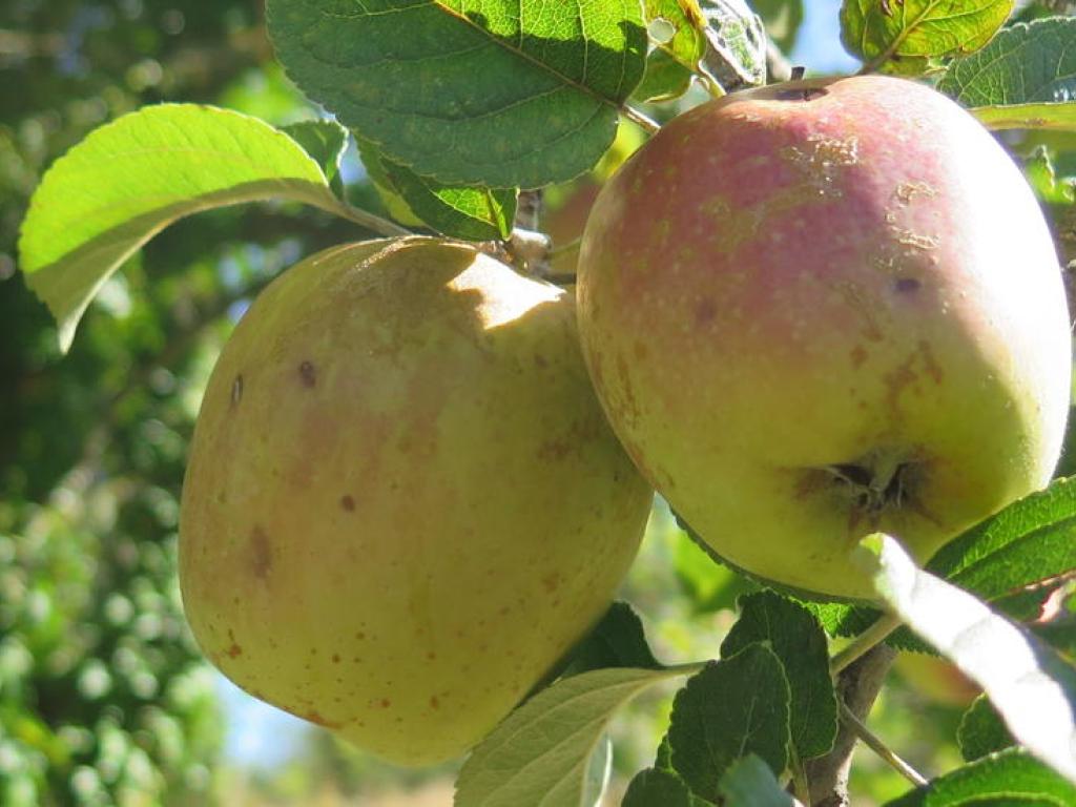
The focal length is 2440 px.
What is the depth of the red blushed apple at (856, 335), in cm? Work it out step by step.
Opposite edges: (830, 79), (833, 598)
Physical size ≈ 7.7 cm
Size in pixels = √((833 - 830)² + (598 - 79)²) = 519 px
Depth = focal length · physical size / size in pixels = 2440 · 7.7 / 519 = 36.2 cm
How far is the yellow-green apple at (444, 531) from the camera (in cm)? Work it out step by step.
Opposite edges: (414, 236), (414, 764)
Physical size ≈ 8.9 cm
Size in pixels = 764 - 236 = 528 px
Depth = focal length · physical size / size in pixels = 2440 · 8.9 / 528 = 41.1 cm
